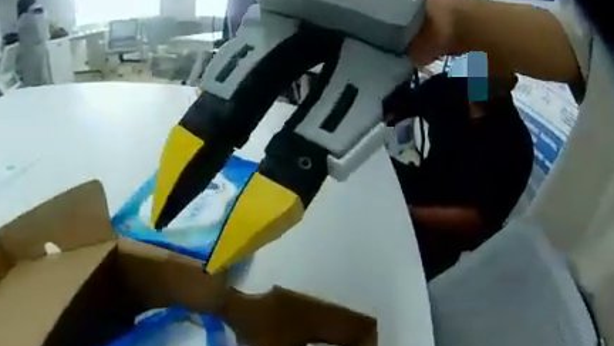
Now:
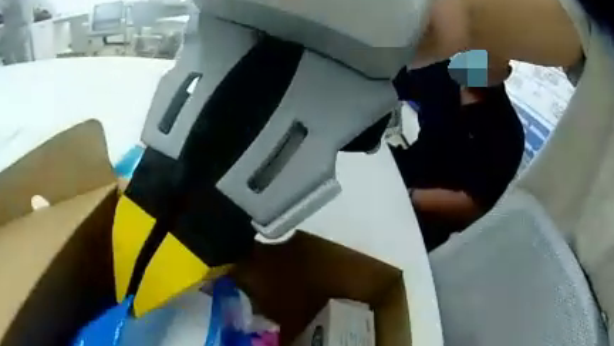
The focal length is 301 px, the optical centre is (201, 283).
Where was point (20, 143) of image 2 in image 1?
[35, 176]
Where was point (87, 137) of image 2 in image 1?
[90, 197]
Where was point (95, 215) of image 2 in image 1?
[98, 272]
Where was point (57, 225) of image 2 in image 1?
[66, 278]
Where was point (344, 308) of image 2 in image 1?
out of view
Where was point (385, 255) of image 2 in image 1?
[382, 287]
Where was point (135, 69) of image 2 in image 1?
[146, 96]
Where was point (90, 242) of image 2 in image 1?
[93, 295]
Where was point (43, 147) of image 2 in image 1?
[52, 200]
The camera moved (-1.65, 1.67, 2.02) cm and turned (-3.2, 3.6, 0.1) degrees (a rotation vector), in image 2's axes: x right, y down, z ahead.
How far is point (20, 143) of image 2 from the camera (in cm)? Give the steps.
Same point in image 1: (35, 176)
Lens distortion: too large to triangulate
Depth by eye ~ 32.3 cm
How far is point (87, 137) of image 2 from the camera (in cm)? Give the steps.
Same point in image 1: (90, 197)
Lens distortion: too large to triangulate
Depth by eye ~ 13.8 cm
